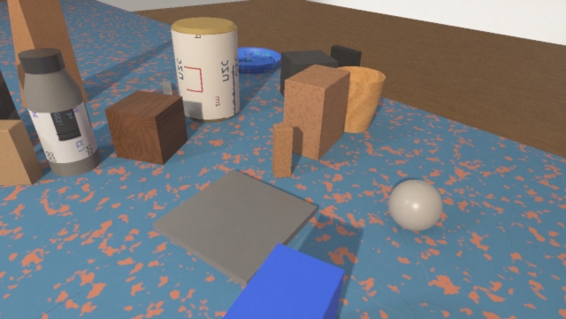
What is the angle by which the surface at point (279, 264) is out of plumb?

around 90 degrees

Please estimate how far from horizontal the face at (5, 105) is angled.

around 90 degrees

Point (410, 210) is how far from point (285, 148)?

around 120 mm

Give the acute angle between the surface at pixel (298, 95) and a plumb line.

around 0 degrees

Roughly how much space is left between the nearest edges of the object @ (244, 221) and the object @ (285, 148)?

around 19 mm

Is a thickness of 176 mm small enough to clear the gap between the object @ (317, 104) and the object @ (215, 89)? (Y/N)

N

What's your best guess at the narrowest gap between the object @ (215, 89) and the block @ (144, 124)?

around 43 mm

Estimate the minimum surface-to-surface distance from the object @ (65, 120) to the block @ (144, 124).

around 14 mm

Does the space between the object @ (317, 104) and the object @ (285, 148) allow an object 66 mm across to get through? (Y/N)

N

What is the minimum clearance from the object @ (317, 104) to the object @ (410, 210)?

around 94 mm

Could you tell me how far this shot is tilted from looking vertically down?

around 58 degrees

